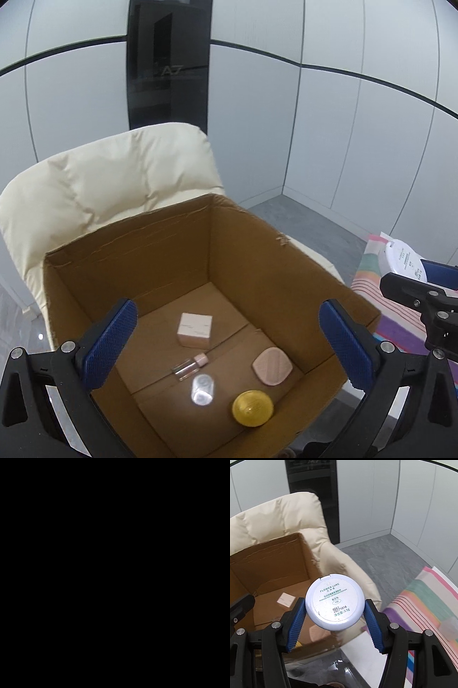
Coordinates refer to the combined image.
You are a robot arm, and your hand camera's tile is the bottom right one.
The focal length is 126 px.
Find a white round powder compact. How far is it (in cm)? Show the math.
Position in the image: (334, 603)
Endpoints: (307, 613), (363, 592)
Apparent size = sqrt((363 - 307)**2 + (613 - 592)**2) = 60 px
True size ~ 5.5 cm
Distance from the camera = focal length * true size / apparent size = 126 * 5.5 / 60 = 11.6 cm
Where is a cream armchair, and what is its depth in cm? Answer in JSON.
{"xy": [272, 521], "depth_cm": 46.0}
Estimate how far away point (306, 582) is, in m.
0.492
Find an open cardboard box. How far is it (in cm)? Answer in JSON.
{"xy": [237, 570], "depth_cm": 33.6}
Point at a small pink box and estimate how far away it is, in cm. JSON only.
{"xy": [286, 599], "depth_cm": 37.7}
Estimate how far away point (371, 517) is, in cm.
119.2
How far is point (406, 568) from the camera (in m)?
1.060
